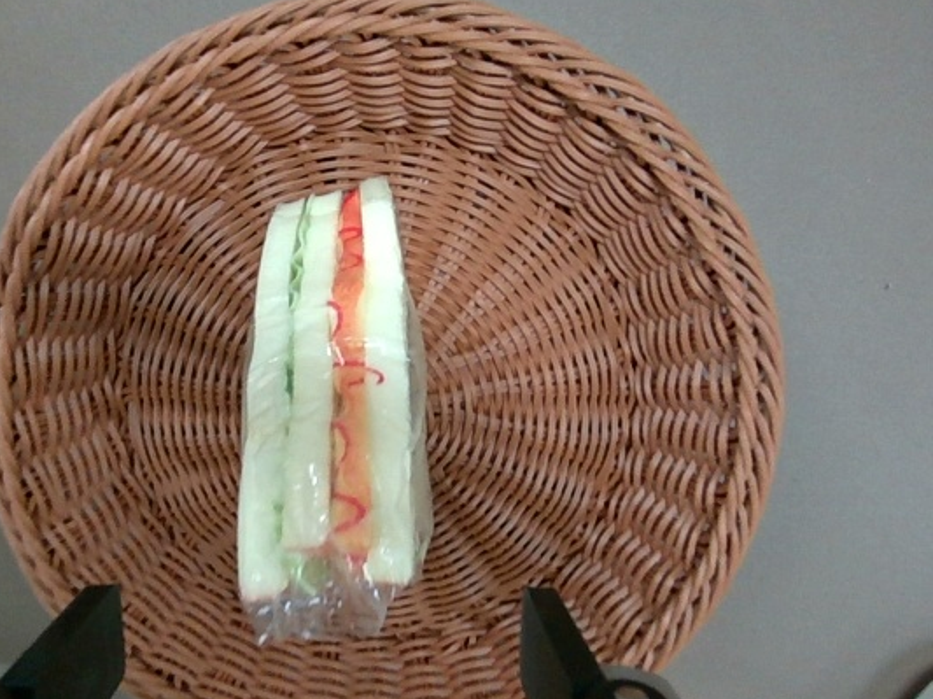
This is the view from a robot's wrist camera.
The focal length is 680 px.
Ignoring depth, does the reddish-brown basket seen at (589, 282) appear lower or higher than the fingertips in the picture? higher
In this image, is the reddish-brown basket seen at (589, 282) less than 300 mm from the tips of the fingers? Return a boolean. true
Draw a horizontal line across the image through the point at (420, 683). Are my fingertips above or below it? above
